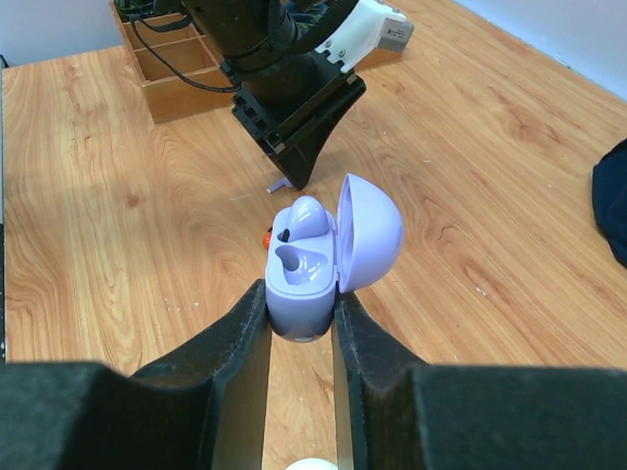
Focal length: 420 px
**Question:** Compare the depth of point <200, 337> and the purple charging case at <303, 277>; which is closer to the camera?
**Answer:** Point <200, 337>

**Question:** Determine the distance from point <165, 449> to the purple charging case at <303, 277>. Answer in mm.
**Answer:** 74 mm

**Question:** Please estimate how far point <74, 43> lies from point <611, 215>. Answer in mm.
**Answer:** 732 mm

